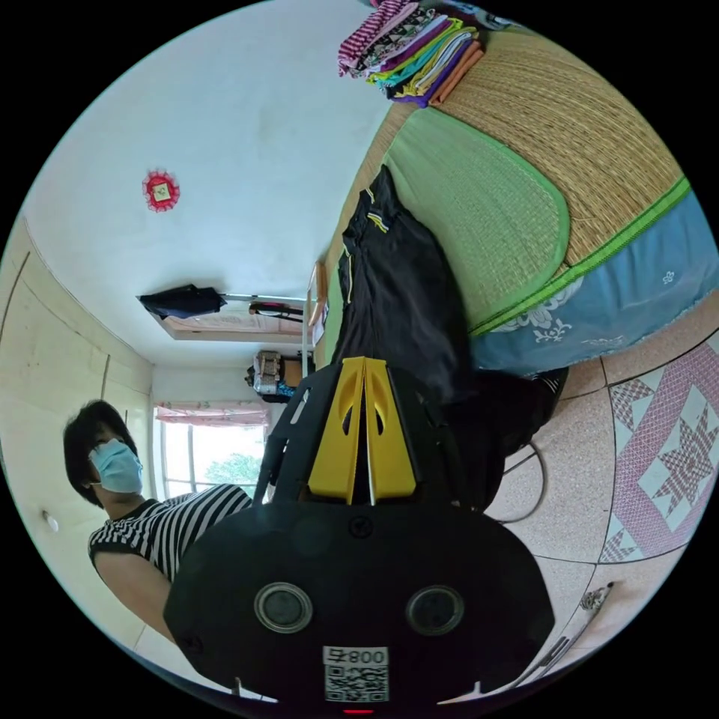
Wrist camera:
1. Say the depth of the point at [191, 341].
2.621 m
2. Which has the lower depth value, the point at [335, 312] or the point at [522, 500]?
the point at [522, 500]
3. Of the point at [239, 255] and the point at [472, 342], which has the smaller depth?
the point at [472, 342]
